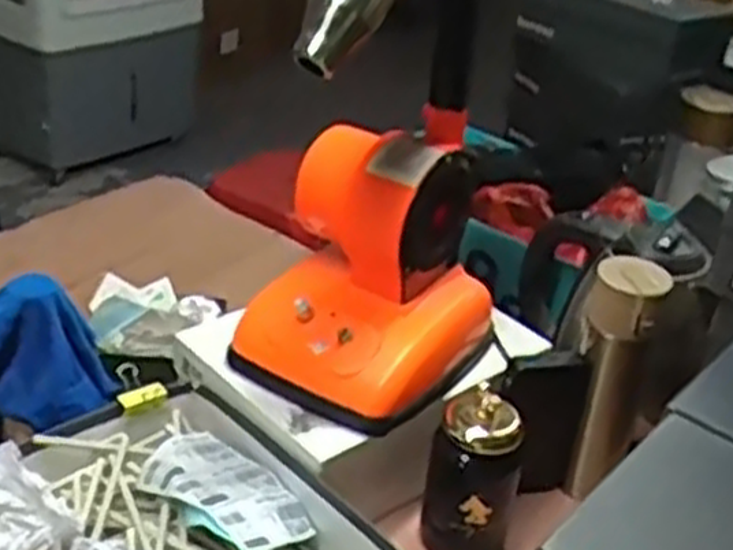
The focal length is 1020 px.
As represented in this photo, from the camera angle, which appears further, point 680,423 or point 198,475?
point 198,475

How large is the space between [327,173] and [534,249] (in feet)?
0.842

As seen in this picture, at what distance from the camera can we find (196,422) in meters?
0.943

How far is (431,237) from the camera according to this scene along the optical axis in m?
0.942

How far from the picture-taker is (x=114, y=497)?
84.0 centimetres

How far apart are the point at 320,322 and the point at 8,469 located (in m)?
0.275

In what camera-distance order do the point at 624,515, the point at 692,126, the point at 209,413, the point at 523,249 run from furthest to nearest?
the point at 692,126 → the point at 523,249 → the point at 209,413 → the point at 624,515

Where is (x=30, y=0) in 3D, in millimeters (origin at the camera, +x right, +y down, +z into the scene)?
(-820, -670, 2504)

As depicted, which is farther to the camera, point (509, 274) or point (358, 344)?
point (509, 274)

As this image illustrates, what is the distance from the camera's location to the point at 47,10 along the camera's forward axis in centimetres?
252.4

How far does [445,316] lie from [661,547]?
0.416 m

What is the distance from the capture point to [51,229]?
1.316 meters

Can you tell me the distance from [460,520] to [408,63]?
0.399m

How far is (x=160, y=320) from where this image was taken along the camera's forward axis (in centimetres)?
100.1

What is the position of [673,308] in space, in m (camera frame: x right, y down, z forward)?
(0.285, 0.031, 0.950)

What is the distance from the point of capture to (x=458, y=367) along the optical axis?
0.968 metres

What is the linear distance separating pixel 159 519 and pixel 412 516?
0.223 metres

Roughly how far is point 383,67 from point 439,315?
0.236 meters

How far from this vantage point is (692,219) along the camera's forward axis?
113.7cm

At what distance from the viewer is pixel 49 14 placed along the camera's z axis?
2.530m

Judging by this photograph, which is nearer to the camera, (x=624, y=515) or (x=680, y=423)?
(x=624, y=515)

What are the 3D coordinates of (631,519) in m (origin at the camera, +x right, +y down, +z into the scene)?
(0.139, 0.128, 0.538)

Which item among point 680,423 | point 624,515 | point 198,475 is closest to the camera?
point 624,515
